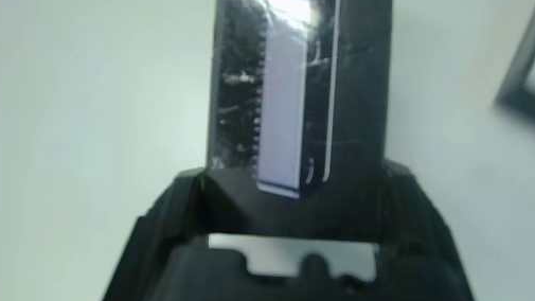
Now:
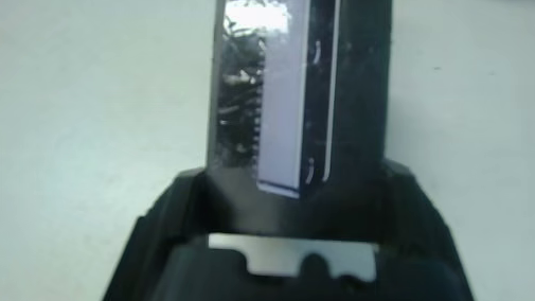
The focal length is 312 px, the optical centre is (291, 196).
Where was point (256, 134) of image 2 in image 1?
moved
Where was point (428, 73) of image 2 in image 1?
out of view
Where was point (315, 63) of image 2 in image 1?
moved
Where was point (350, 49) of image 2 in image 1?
moved
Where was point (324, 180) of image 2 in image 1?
moved
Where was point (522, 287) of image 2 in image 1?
out of view
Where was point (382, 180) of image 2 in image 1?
on the gripper
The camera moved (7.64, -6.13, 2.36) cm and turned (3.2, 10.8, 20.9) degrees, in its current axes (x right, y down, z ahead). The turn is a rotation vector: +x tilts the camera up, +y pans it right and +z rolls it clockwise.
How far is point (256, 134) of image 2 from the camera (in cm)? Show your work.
Same point in image 1: it moved, so can't triangulate
Estimated depth ~ 9.7 cm
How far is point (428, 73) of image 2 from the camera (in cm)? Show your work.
Same point in image 1: out of view, so can't triangulate
Estimated depth ~ 18.7 cm
